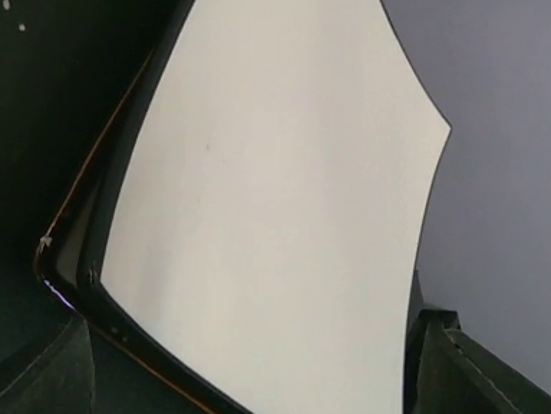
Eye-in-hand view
Input: What is the depth value of the spot at <500, 81>?
Output: 38.9cm
Input: How far from the camera would you say the spot at <151, 269> is?
Output: 13.6cm
Input: I want the one farther from the camera, the spot at <434, 163> or the spot at <190, 296>.
Output: the spot at <434, 163>
